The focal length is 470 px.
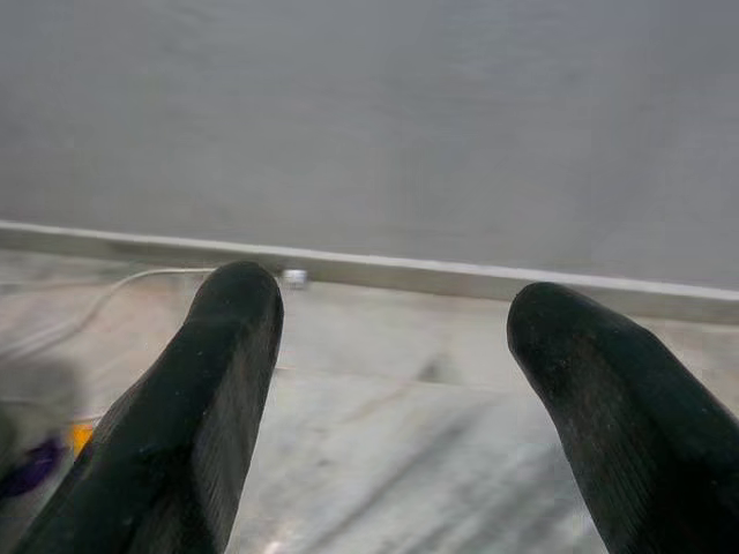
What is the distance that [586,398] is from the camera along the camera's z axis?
3.00 inches

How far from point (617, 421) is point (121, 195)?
869mm

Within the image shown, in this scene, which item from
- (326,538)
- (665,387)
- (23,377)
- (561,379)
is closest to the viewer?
(665,387)

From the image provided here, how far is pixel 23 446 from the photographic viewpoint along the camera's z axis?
0.76 meters

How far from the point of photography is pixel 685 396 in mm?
62

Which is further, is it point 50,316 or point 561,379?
point 50,316

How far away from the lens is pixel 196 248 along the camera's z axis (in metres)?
0.87

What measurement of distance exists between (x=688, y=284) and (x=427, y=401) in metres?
0.49

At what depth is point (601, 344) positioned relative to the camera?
7.4cm

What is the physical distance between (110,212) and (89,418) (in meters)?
0.35

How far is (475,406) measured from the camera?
2.594ft

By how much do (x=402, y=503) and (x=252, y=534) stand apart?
223mm

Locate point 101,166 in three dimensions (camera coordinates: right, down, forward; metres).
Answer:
(-0.436, -0.183, 0.759)

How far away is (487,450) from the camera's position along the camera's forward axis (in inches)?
29.67

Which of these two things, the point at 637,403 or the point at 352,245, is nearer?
the point at 637,403

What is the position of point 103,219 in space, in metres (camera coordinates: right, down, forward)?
(-0.477, -0.107, 0.837)

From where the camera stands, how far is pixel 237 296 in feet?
0.28

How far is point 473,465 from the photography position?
2.431 ft

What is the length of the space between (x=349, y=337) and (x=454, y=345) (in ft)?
0.62

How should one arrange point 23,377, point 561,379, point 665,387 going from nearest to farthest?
point 665,387
point 561,379
point 23,377

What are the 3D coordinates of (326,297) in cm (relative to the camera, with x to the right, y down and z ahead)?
(-8.6, 3.3, 89.1)

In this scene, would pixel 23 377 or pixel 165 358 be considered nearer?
pixel 165 358

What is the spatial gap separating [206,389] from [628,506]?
6.0 cm
